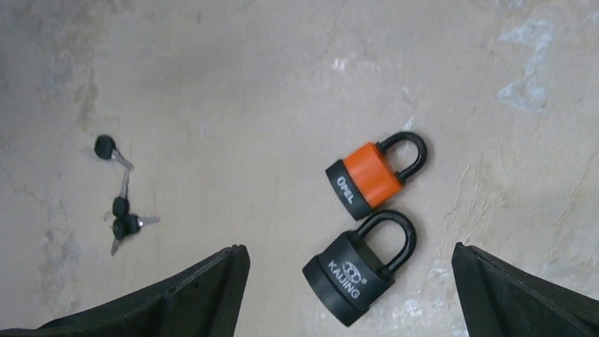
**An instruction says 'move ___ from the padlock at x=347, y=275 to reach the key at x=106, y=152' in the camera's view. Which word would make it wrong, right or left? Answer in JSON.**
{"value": "right"}

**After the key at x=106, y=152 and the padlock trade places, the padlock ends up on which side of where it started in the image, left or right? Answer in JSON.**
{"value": "left"}

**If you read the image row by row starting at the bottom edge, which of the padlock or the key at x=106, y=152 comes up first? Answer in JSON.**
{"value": "the padlock"}

